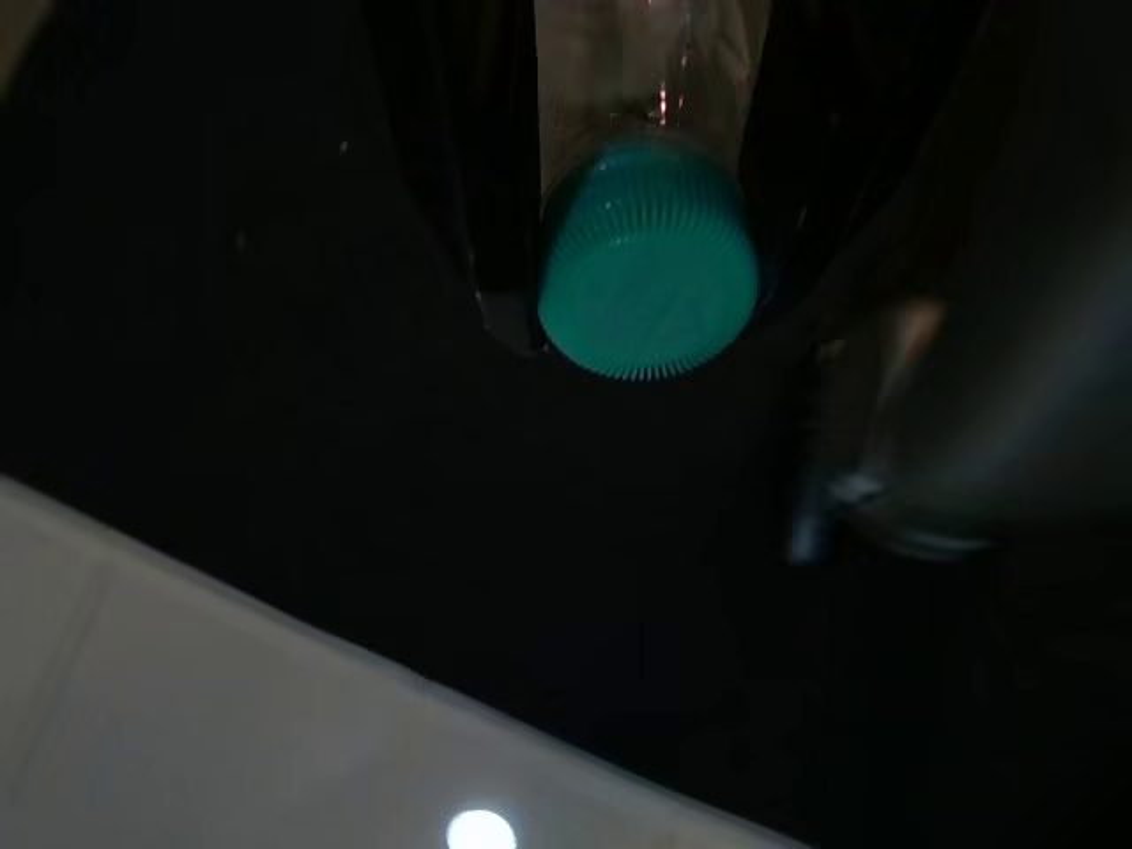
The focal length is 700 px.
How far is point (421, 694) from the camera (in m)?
0.58
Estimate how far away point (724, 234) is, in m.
0.08
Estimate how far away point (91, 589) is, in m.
0.70
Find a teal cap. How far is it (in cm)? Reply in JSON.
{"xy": [650, 273], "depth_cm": 8.4}
